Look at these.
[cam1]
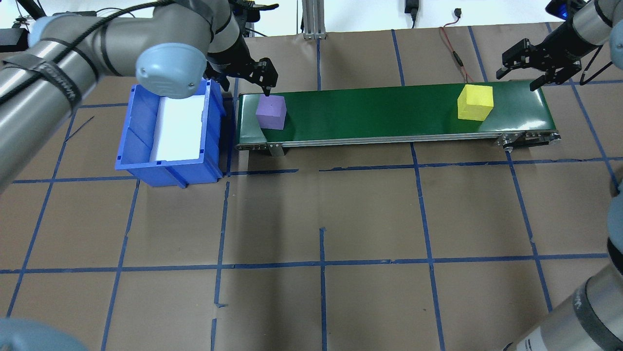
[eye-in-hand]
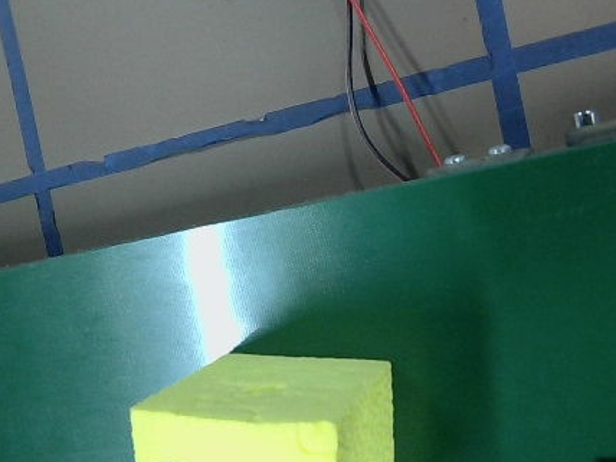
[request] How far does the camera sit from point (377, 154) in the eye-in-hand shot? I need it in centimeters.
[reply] about 26.9 cm
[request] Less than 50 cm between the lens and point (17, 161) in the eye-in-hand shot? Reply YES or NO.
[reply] YES
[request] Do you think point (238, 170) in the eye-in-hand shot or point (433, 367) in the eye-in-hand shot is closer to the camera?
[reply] point (433, 367) in the eye-in-hand shot
